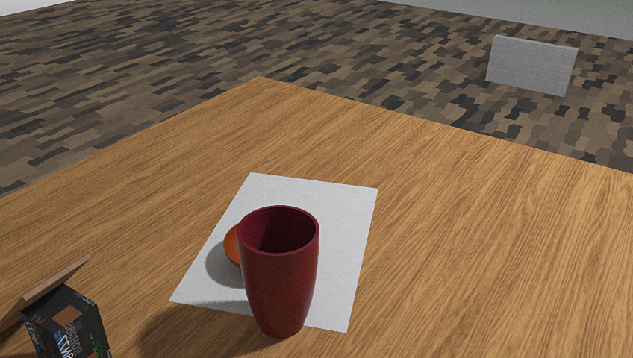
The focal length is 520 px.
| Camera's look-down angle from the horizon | 32 degrees |
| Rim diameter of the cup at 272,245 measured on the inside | 8.4 cm |
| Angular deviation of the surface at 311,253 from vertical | 1 degree |
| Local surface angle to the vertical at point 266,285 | 3 degrees |
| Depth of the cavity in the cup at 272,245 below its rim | 13.9 cm |
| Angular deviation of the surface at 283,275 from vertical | 2 degrees |
